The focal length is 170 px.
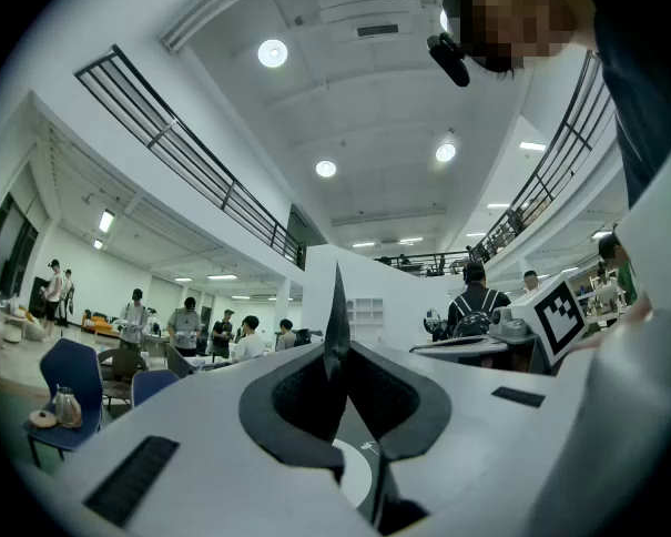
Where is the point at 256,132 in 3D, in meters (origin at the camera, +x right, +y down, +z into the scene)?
(-2.038, -3.458, 3.312)

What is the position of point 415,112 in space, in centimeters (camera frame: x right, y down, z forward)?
(235.3, -458.9, 350.6)

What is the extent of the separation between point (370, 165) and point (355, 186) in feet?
3.858

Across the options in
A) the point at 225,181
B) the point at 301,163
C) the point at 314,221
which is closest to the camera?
the point at 225,181

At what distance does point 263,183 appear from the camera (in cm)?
428.2

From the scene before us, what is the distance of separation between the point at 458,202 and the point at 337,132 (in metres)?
6.487

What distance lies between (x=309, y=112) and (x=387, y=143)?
267.6 cm

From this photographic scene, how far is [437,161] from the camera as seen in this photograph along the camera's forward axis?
4.979m

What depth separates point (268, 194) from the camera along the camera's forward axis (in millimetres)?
4551

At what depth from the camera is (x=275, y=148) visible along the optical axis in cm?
405.1

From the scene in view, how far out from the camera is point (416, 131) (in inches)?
160.43

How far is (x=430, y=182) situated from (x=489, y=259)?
12.980 ft

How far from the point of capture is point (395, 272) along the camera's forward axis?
4992mm

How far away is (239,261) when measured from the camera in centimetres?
422.2

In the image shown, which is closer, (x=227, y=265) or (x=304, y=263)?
(x=227, y=265)

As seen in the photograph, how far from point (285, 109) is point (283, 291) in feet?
17.055

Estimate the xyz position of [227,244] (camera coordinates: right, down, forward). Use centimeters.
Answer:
(-197.7, -42.4, 275.9)

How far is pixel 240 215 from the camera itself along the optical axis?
329.5cm

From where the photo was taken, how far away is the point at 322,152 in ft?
16.383

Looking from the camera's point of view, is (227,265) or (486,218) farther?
(486,218)

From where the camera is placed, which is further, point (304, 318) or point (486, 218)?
point (486, 218)

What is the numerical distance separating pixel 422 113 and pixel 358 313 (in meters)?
6.318

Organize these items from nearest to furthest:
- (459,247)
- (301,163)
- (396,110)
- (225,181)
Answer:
(225,181) < (396,110) < (301,163) < (459,247)
